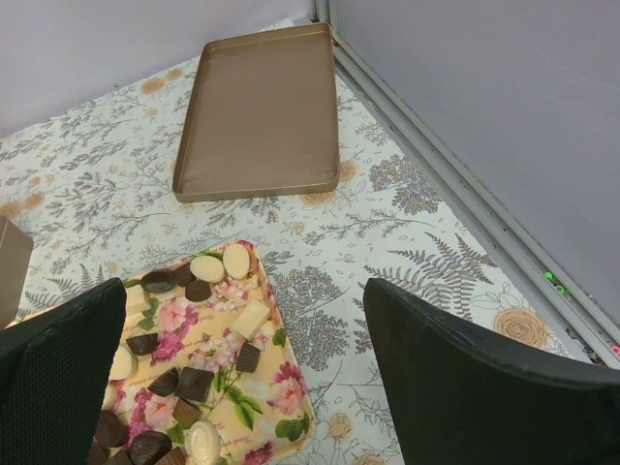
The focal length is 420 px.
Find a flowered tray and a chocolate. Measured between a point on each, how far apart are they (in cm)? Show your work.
Flowered tray: pixel (257, 409), depth ≈ 36.3 cm
Chocolate: pixel (197, 378), depth ≈ 37.0 cm
Offset across the image ≈ 5.8 cm
Depth offset = 37.0 - 36.3 = 0.7 cm
Straight-line distance = √(offset across the image² + depth offset²) = √(5.8² + 0.7²) = 5.8 cm
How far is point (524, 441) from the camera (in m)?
0.064
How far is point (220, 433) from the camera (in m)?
0.359
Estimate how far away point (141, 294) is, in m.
0.438
